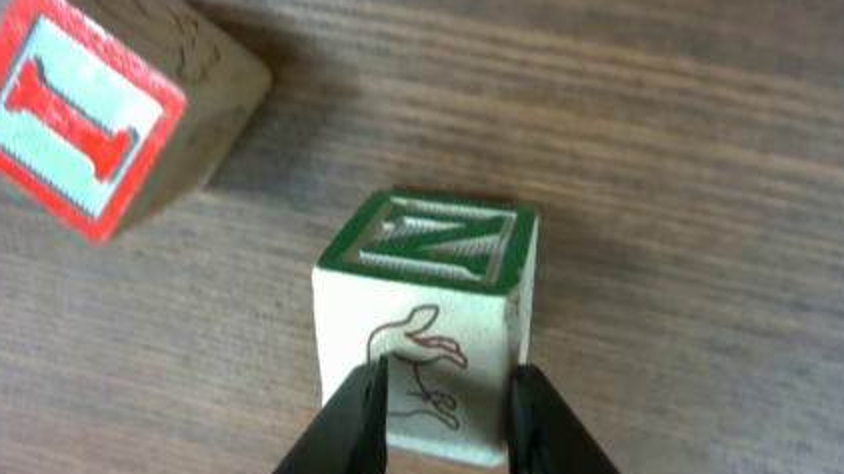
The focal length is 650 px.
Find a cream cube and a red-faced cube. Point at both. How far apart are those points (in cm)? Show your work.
Cream cube: pixel (425, 269), depth ~ 9.4 cm
Red-faced cube: pixel (119, 89), depth ~ 9.1 cm
Offset in the image plane ~ 5.0 cm
Depth offset = 9.4 - 9.1 = 0.3 cm
Straight-line distance = sqrt(offset in the image plane**2 + depth offset**2) = sqrt(5.0**2 + 0.3**2) = 5.0 cm
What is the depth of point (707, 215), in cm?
11.3
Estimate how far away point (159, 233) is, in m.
0.131
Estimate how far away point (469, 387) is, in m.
0.091
